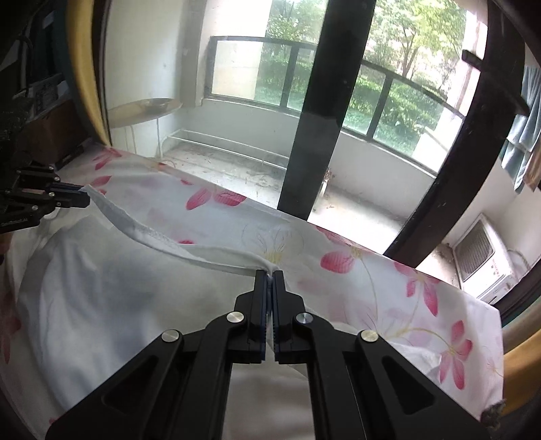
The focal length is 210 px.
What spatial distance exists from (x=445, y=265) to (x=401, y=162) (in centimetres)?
101.2

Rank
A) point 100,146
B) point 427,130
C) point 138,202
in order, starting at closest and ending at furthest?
point 138,202
point 100,146
point 427,130

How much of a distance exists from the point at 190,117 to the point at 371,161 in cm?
172.7

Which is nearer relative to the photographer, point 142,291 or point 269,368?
point 269,368

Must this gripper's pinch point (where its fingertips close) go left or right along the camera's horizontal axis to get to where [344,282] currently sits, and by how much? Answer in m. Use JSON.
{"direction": "right", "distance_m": 0.085}

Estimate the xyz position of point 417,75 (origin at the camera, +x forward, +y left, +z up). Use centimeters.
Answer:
(99.6, -116.2, 116.2)

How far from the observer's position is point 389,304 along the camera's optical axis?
0.204 meters

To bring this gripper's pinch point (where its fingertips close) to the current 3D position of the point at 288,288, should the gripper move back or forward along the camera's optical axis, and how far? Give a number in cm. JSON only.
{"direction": "forward", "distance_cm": 6.9}

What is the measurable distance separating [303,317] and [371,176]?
1.824 metres

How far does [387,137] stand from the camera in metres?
1.455

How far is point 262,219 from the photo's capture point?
0.276 m

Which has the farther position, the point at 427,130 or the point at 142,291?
the point at 427,130

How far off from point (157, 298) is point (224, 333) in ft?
0.466

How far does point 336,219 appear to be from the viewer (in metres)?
1.532

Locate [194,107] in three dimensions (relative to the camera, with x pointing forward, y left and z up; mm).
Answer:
(1654, 701, 1100)

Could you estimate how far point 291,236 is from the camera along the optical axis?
0.262m

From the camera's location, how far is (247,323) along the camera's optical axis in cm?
7.8

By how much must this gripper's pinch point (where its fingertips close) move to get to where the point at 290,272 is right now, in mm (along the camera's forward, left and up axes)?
(94, -23, -17)

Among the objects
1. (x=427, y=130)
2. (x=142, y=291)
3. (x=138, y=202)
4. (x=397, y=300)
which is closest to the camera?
(x=142, y=291)

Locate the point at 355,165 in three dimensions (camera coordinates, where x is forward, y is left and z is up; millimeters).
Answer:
(1616, -729, 497)

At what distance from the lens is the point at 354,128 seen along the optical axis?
4.958ft

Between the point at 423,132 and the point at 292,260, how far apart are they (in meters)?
1.860

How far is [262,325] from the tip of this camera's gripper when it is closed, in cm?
5.2

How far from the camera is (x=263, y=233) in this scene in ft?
0.848

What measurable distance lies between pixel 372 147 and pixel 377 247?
0.807 metres

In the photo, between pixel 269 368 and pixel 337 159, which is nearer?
pixel 269 368

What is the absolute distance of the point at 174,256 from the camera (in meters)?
0.206
